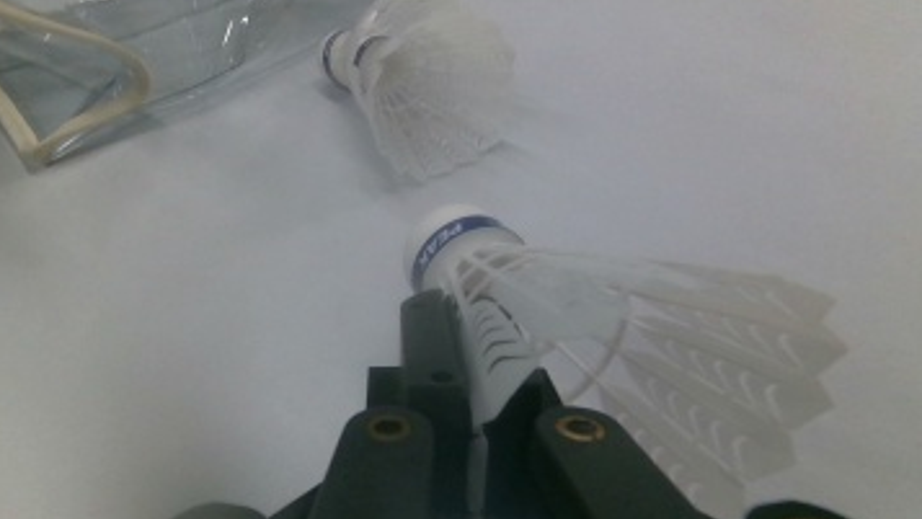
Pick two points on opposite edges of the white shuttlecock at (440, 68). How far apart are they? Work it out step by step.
True span ≈ 5.9 cm
Endpoints: (370, 118), (497, 29)
Span in the image = √((497 - 370)² + (118 - 29)²) = 155 px
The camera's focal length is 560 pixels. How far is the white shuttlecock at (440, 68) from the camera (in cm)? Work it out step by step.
Distance from the camera = focal length · true span / span in the image = 560 · 5.9 / 155 = 21.3 cm
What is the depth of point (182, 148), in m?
0.267
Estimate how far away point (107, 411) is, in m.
0.175
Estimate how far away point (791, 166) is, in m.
0.209
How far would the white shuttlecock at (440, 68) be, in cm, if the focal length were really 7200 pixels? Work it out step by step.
Distance from the camera = focal length · true span / span in the image = 7200 · 5.9 / 155 = 274.1 cm
